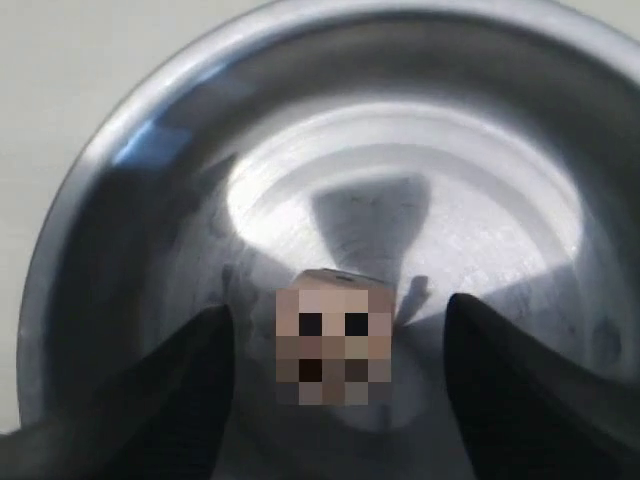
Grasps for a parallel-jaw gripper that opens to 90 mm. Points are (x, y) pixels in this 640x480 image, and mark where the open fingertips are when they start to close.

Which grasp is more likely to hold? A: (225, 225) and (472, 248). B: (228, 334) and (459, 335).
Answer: B

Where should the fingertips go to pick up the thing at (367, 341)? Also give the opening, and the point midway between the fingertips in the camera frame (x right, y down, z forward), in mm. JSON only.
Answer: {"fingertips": [[253, 319], [428, 325]], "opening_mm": 52, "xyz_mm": [6, 30, 147]}

